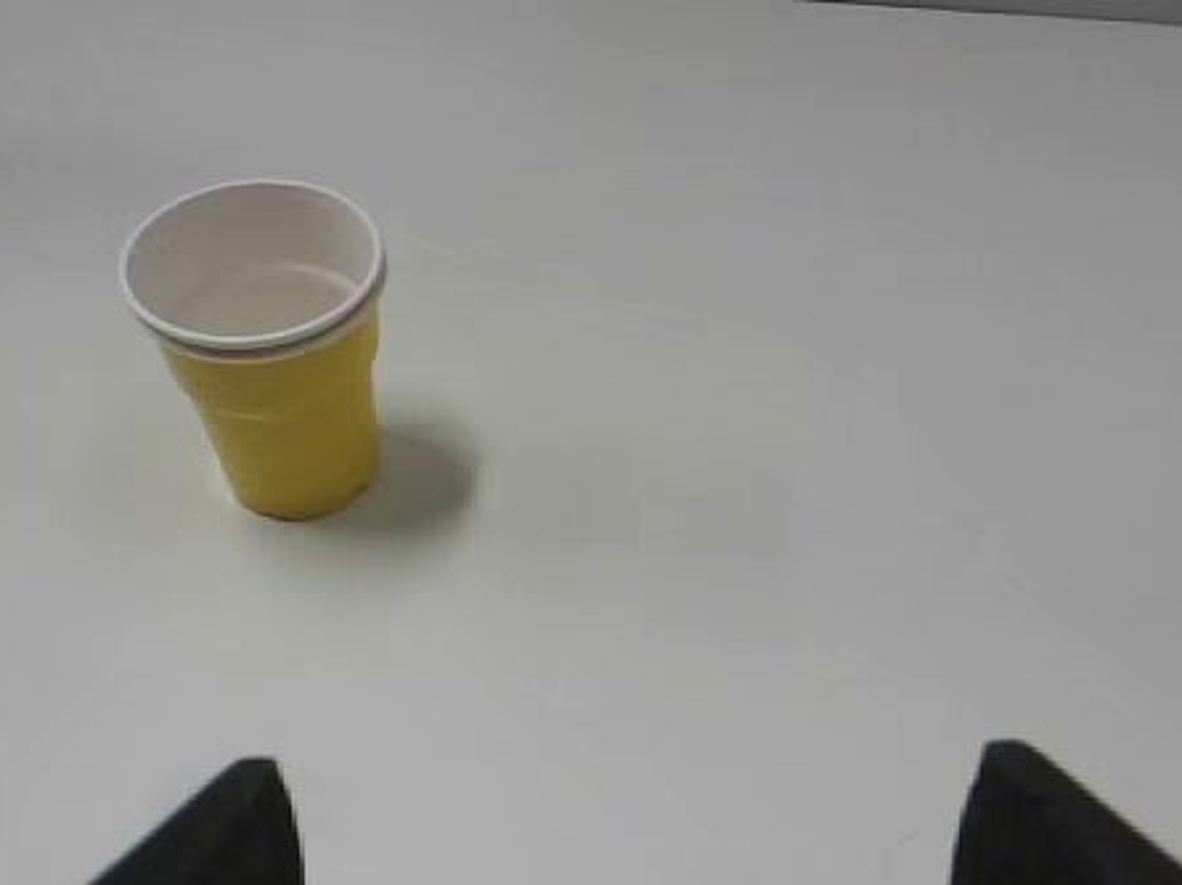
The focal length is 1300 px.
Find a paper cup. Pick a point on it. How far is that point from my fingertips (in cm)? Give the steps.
Where the fingertips would meet: at (637, 860), depth ≈ 12.1 cm
Paper cup: at (253, 279), depth ≈ 40.3 cm
Forward = object depth - fingertip depth = 40.3 - 12.1 = 28.2 cm
Right of the fingertips ≈ -12.1 cm
Down from the fingertips ≈ -12.1 cm
Distance = √(forward² + right² + down²) = √(28.2² + (-12.1)² + (-12.1)²) = 33.0 cm
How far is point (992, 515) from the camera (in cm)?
42.3
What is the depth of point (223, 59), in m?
0.584
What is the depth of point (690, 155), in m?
0.545
